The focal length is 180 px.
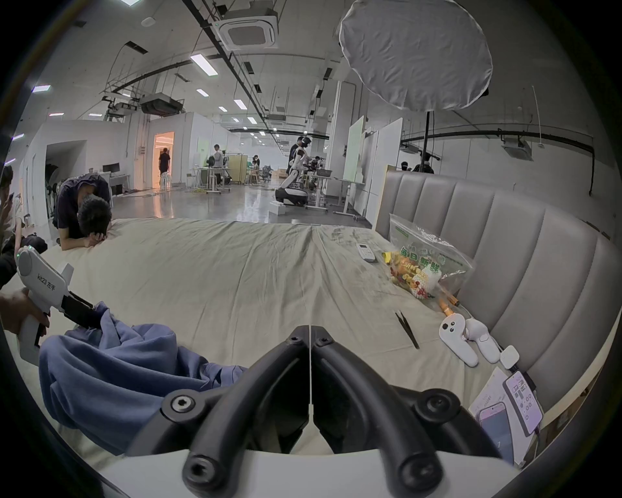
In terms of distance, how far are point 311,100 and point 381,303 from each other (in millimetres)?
7721

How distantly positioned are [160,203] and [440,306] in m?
5.155

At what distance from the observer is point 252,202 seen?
386.8 cm

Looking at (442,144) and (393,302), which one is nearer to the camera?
(393,302)

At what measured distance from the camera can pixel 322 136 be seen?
588.9 centimetres

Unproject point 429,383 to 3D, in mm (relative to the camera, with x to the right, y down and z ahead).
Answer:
(198, 224, 210)

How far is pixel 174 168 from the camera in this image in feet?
16.538

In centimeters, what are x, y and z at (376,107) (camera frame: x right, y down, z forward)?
(222.6, -485.2, 481.5)

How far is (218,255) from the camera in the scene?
0.527 meters

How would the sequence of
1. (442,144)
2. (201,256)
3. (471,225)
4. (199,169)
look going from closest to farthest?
1. (471,225)
2. (201,256)
3. (199,169)
4. (442,144)

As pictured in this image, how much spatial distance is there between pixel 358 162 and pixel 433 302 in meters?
3.588

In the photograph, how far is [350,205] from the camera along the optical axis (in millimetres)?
4359

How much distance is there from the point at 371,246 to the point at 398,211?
0.208 metres

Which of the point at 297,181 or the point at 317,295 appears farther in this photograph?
the point at 297,181

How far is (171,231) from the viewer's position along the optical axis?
663mm

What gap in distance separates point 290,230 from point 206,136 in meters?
7.357

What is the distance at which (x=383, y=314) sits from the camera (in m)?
0.375

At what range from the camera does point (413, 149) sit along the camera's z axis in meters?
6.938

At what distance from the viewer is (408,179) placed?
2.273 feet

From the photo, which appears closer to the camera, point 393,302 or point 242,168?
point 393,302

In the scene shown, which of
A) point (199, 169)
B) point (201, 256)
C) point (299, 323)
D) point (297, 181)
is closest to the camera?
point (299, 323)

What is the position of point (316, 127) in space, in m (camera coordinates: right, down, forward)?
(0.178, -4.491, 5.859)

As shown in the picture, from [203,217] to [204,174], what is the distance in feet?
12.651
